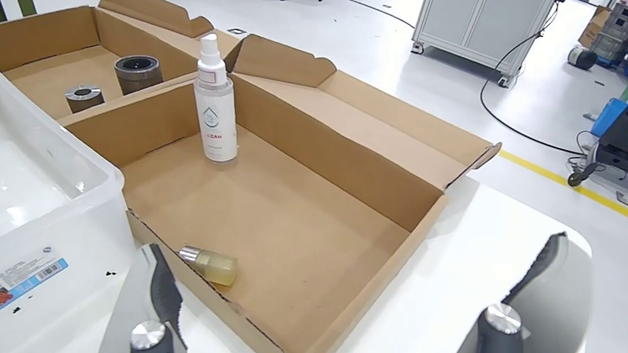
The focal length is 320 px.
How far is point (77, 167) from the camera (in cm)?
27.2
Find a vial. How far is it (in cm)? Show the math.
Location: (212, 267)
Edge pixels: (181, 258), (236, 275)
Size in pixels = √((236 - 181)² + (275 - 258)²) = 58 px
Physical size ≈ 4.8 cm
Distance = focal length · physical size / size in pixels = 320 · 4.8 / 58 = 26.5 cm
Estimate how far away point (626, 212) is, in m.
1.68
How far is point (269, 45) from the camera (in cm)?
46.1
